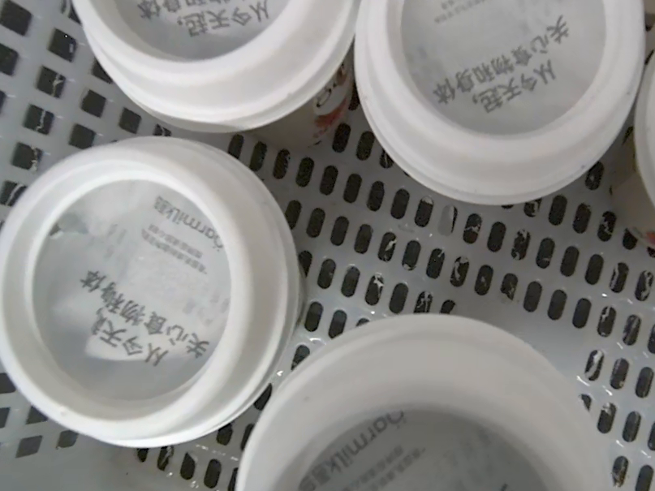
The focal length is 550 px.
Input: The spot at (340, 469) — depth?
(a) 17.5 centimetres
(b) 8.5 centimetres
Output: (b) 8.5 centimetres
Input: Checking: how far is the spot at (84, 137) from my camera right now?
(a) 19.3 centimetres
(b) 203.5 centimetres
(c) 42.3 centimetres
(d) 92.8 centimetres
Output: (a) 19.3 centimetres
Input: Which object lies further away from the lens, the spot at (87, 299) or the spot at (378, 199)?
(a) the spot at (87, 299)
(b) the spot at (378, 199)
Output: (b) the spot at (378, 199)
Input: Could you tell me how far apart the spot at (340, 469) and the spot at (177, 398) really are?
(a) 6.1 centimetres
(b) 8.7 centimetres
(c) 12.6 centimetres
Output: (a) 6.1 centimetres
